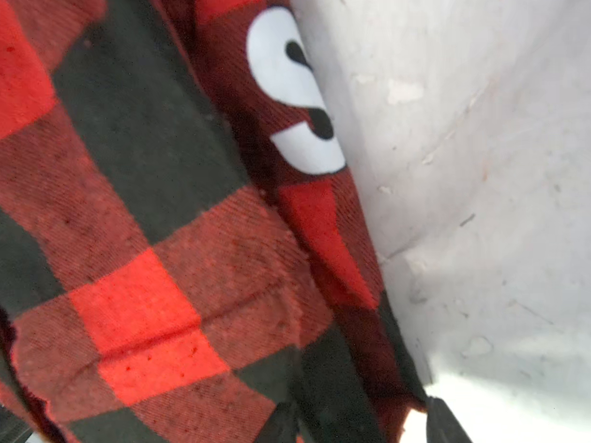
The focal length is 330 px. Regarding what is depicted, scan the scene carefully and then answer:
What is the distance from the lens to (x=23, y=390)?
0.450ft

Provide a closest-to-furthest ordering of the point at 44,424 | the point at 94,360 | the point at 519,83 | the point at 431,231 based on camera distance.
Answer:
the point at 519,83, the point at 431,231, the point at 94,360, the point at 44,424

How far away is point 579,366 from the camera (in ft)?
0.25

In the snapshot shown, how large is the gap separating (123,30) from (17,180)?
50 mm

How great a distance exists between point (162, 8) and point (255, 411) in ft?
0.34

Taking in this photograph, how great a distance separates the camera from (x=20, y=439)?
247mm

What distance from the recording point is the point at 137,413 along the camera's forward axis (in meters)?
0.12

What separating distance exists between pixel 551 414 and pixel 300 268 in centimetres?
8.6

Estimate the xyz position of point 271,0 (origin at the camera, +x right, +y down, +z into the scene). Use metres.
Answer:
(-0.005, -0.047, 0.078)

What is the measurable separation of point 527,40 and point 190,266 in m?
0.09

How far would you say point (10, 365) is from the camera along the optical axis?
0.444 ft

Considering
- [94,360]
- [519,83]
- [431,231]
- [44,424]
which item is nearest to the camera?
[519,83]

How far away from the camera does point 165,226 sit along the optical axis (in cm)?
8.9

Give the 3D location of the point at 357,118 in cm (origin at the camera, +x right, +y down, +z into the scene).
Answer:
(1.8, -2.7, 9.0)

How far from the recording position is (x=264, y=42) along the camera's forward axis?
0.08 m

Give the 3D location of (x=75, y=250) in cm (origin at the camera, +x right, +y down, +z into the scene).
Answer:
(-5.9, 0.8, 10.3)

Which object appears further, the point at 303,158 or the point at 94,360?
the point at 94,360

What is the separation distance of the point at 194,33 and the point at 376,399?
4.35 inches

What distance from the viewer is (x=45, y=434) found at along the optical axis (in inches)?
5.67

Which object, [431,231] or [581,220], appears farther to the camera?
[431,231]

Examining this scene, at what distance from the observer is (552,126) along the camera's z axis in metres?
0.06

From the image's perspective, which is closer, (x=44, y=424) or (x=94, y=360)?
(x=94, y=360)
